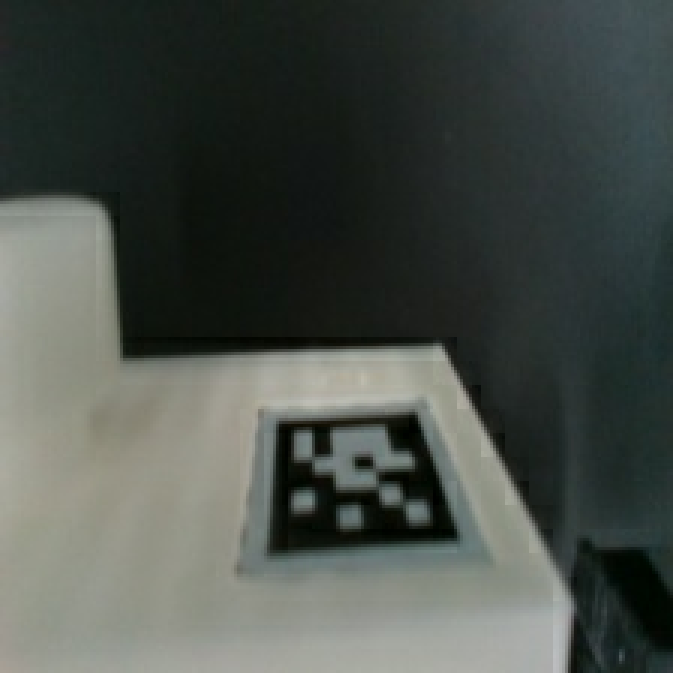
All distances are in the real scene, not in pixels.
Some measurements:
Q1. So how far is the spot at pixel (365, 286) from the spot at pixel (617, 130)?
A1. 1.8 inches

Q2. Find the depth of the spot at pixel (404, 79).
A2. 3.0 inches

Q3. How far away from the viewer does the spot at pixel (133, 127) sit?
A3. 2.9 inches

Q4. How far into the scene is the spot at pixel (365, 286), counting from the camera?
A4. 3.2 inches

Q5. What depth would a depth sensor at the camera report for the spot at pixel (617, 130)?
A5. 3.1 inches

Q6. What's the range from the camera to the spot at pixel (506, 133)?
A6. 3.1 inches

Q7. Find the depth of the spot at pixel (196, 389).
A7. 2.9 inches

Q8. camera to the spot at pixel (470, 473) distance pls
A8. 2.3 inches

